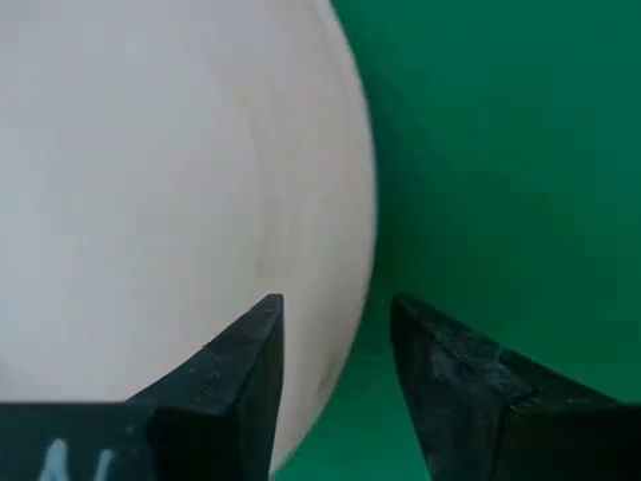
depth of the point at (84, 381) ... 0.14 metres
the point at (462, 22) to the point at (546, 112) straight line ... 0.03 metres
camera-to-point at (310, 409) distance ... 0.12 metres
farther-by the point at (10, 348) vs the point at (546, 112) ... 0.03 metres
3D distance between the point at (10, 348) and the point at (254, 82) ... 0.13 metres
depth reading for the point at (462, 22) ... 0.12 metres
